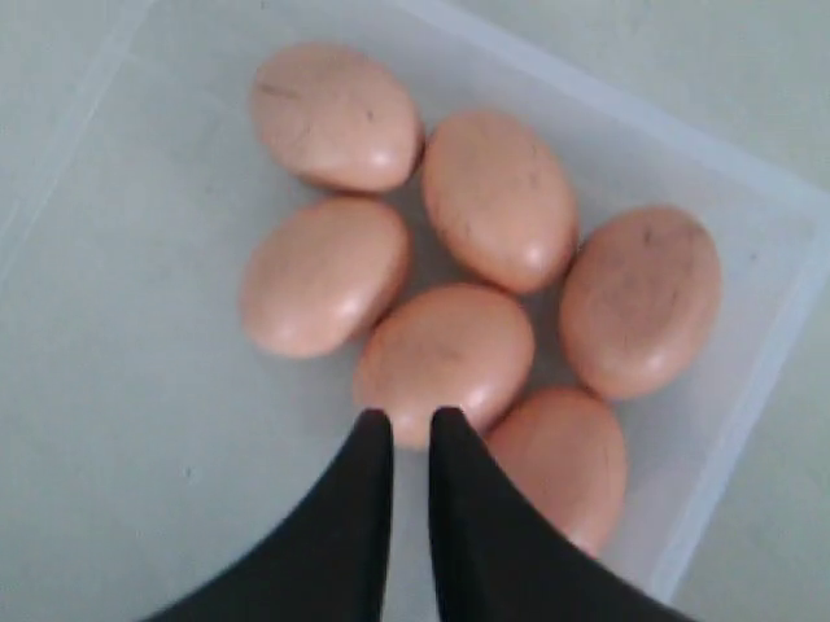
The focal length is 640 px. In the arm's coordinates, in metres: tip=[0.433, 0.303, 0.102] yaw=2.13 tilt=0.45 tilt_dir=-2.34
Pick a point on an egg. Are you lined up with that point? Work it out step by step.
Egg: pixel (444, 362)
Spot straight below the gripper: (429, 416)
Offset right in the picture: about 0.003 m
Offset up in the picture: about 0.015 m
Picture right, in the arm's axes = (cos(yaw), sin(yaw)) = (cos(2.13), sin(2.13)) = (-0.531, 0.848)
Picture up, in the arm's axes = (-sin(yaw), cos(yaw)) = (-0.848, -0.531)
Move = offset right * picture right + offset up * picture up = 0.003 * (-0.531, 0.848) + 0.015 * (-0.848, -0.531) = (-0.014, -0.005) m
Goal = tip + move = (0.433, 0.303) + (-0.014, -0.005) = (0.419, 0.298) m
Distance to move = sqrt((-0.014)^2 + (-0.005)^2) = 0.015 m
Lined up (within 0.02 m)? 0.015 < 0.02, so yes
